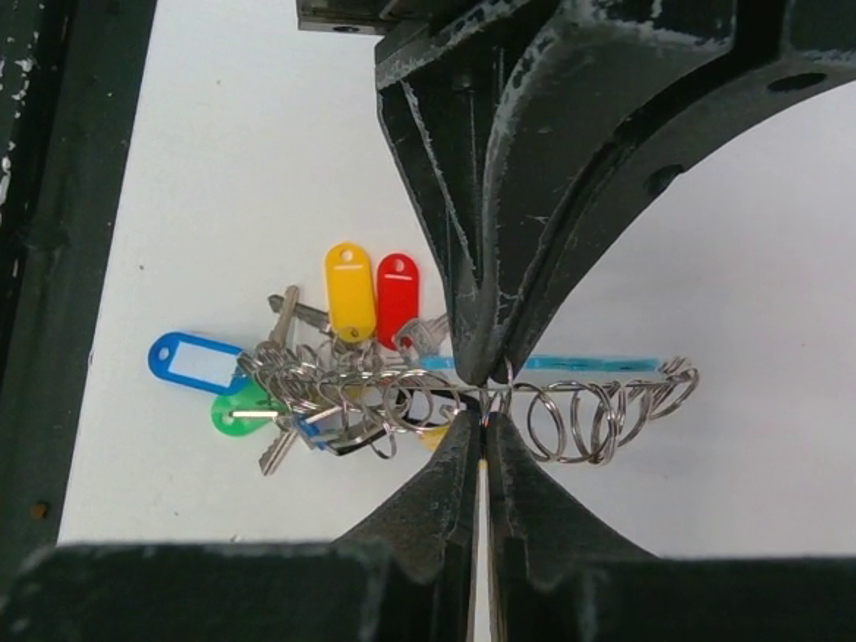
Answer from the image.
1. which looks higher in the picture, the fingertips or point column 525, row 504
The fingertips.
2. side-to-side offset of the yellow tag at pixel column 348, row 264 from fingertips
Left 67 mm.
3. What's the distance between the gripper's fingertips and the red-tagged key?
187 mm.
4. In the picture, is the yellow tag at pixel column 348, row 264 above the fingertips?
Yes.
